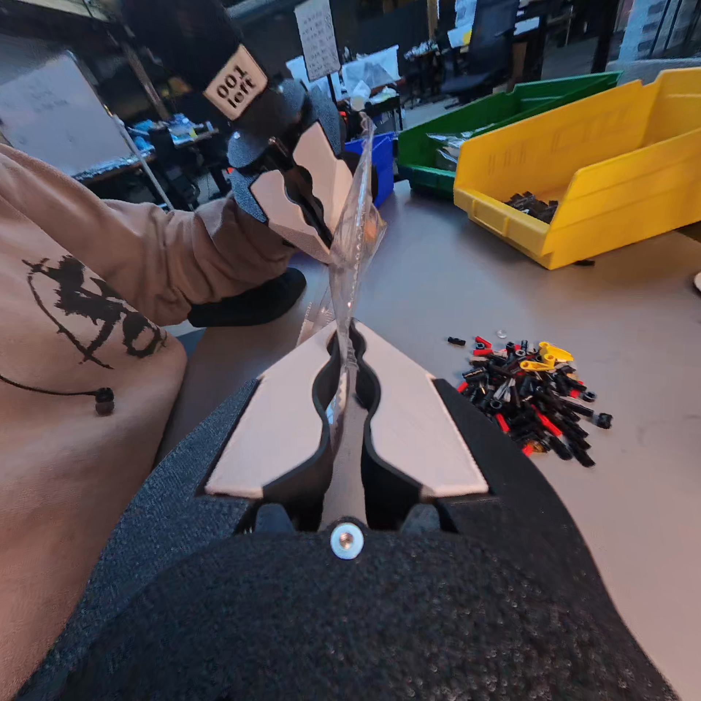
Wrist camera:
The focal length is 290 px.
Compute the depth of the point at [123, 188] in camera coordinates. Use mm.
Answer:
It's roughly 2920 mm from the lens.
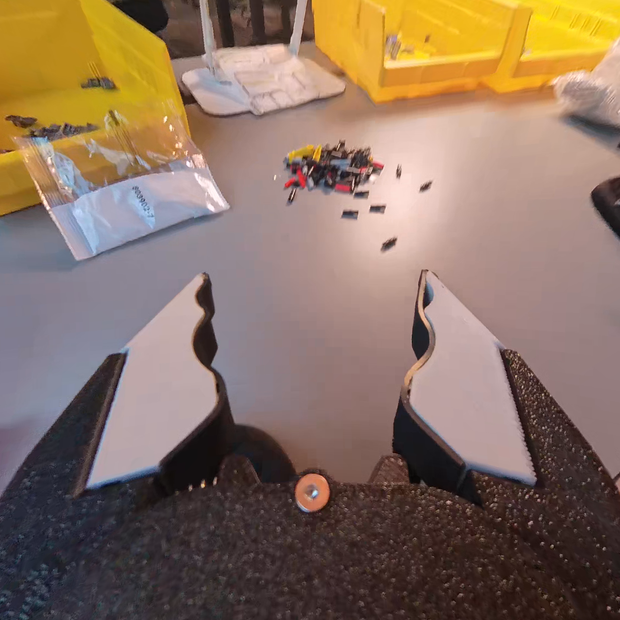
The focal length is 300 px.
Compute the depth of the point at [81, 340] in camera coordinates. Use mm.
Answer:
It's roughly 220 mm from the lens.
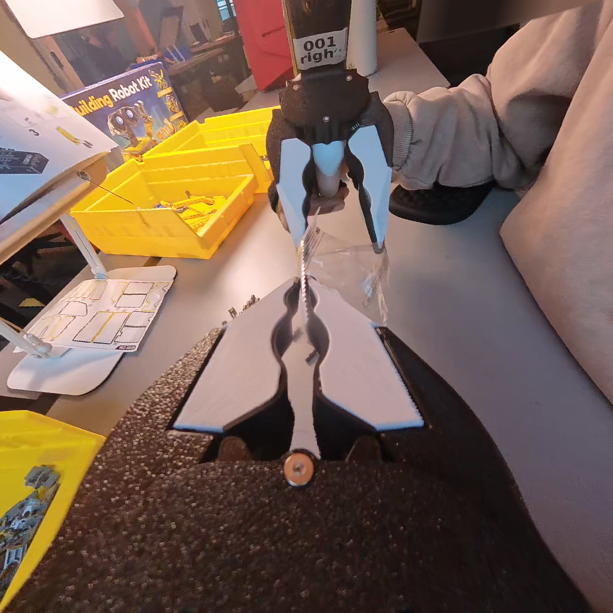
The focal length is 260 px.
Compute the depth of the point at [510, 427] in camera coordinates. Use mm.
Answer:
It's roughly 202 mm from the lens.
